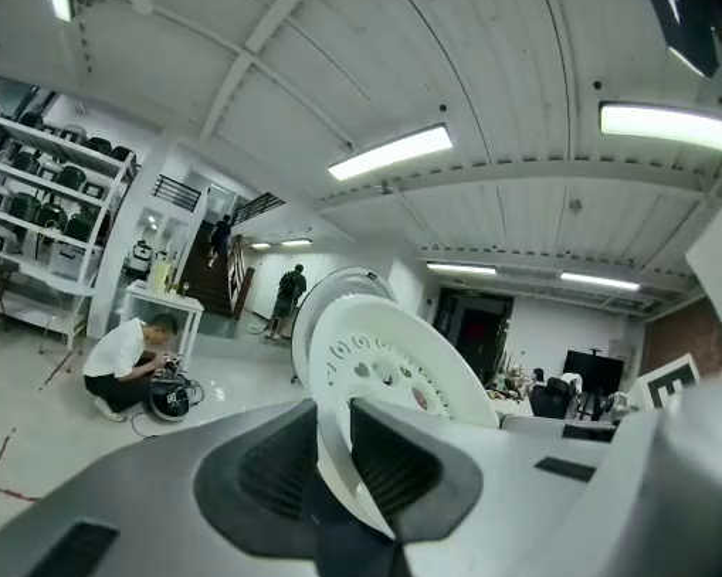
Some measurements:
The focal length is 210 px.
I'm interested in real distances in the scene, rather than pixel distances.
Measured point to point, point column 263, row 401 and point column 253, row 386 are 0.3 metres apart.
Between point column 152, row 240 and point column 253, row 386, the one closer to the camera is point column 253, row 386.
The estimated depth of point column 468, row 224 from the camera is 2.9 metres.
The 3D distance between point column 389, row 142 and point column 312, row 139 comes to 1.1 metres.
The depth of point column 410, row 287 is 4.2 metres.
Point column 468, row 224 and point column 152, row 240 sit about 8.1 metres from each other.
The distance between the lens and point column 312, row 139 is 2.1 metres.
